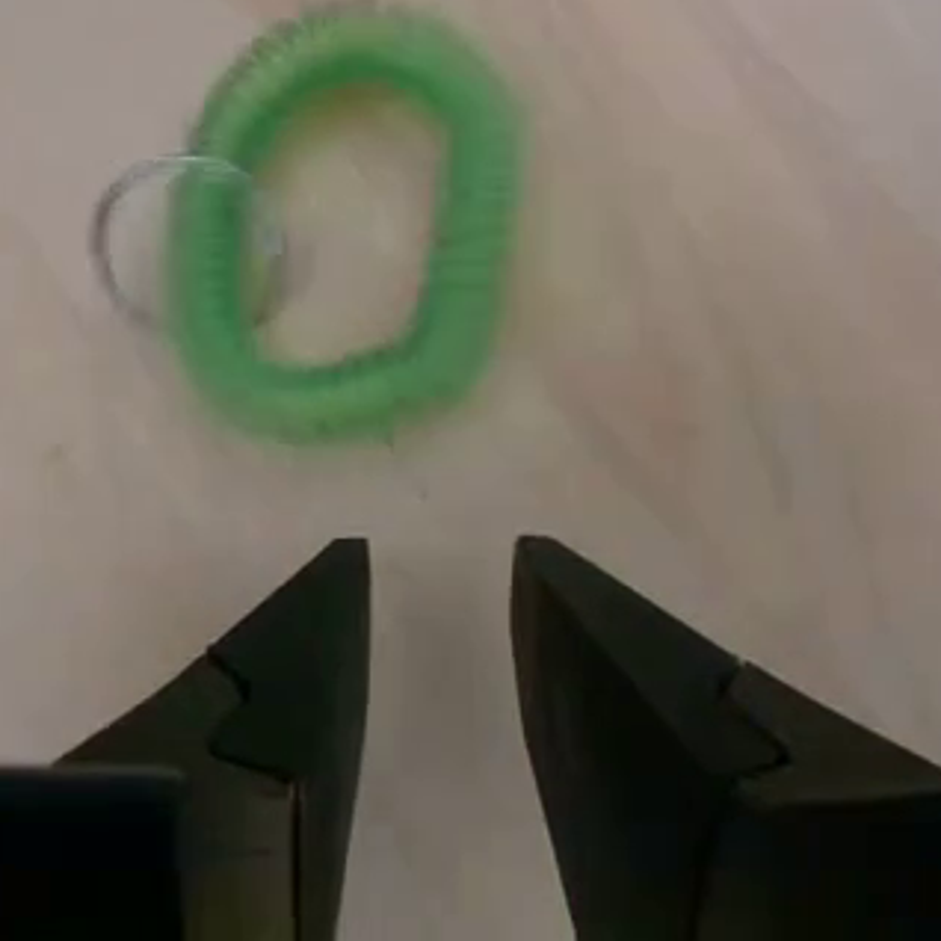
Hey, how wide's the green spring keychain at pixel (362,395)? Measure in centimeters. 4.6 centimeters
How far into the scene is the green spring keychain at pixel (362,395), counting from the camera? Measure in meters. 0.124 meters
